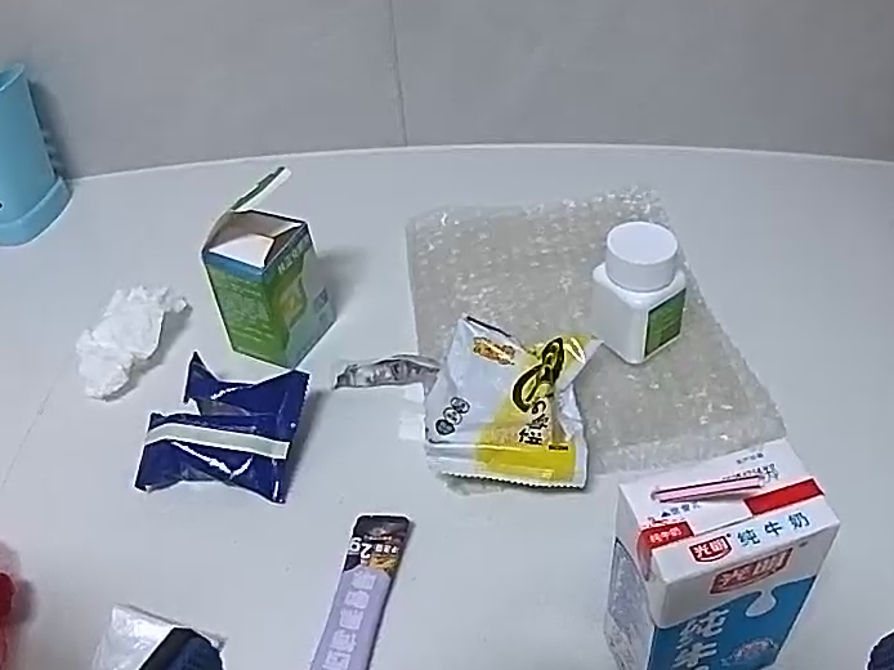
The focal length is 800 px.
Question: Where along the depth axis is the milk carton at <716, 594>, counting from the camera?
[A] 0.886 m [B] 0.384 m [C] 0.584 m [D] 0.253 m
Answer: D

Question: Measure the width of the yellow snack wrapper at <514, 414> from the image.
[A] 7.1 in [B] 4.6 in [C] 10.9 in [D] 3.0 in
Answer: D

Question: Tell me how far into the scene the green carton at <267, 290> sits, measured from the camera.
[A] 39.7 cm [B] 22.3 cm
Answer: A

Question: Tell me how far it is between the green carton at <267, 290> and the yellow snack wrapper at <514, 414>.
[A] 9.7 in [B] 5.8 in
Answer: B

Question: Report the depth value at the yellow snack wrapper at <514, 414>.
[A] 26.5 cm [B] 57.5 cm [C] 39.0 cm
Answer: C

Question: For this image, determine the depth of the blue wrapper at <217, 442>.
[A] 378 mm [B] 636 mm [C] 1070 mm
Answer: A

